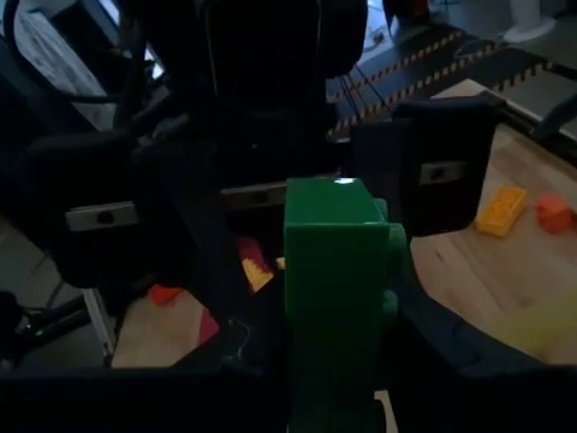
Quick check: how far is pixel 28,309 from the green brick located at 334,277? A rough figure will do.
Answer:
37 inches.
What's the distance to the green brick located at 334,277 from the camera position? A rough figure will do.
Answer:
3 inches.
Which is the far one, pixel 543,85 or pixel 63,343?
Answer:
Pixel 543,85.
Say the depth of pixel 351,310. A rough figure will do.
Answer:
3 inches.
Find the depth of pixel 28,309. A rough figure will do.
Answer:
32 inches.
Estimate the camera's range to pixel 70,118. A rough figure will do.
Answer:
148 inches.
